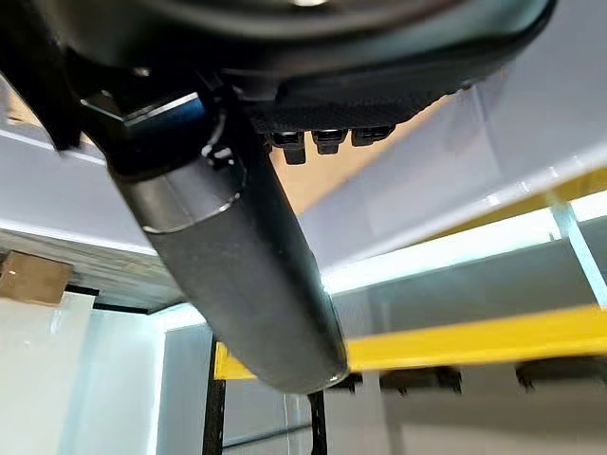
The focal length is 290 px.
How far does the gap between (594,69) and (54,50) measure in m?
0.302

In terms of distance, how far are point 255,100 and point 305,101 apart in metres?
0.011

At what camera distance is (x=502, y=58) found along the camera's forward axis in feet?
0.174

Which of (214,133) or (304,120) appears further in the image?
(304,120)

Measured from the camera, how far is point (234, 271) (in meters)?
0.063

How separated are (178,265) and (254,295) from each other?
18mm

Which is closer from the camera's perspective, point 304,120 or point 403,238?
point 304,120

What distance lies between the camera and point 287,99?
0.200 ft

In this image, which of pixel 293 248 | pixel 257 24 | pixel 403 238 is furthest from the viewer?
pixel 403 238

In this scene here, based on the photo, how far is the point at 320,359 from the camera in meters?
0.085

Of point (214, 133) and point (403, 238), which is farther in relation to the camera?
point (403, 238)

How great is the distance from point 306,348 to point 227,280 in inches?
1.30

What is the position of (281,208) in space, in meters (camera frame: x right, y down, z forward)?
(-0.005, -0.007, 0.067)

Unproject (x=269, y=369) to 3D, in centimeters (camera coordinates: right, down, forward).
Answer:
(-0.9, 3.8, 8.2)

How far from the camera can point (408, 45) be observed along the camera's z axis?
4.7 centimetres

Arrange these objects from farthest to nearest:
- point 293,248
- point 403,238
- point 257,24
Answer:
point 403,238
point 293,248
point 257,24

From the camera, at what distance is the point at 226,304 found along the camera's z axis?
6.7 centimetres

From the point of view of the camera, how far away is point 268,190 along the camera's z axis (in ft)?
0.208

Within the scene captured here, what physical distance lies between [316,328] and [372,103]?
0.059 meters

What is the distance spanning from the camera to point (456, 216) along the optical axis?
0.245 meters

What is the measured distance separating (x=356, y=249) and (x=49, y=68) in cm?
28.4

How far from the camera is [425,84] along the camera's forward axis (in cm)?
5.9

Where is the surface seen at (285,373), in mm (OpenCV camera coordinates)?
(-5, 40, 84)
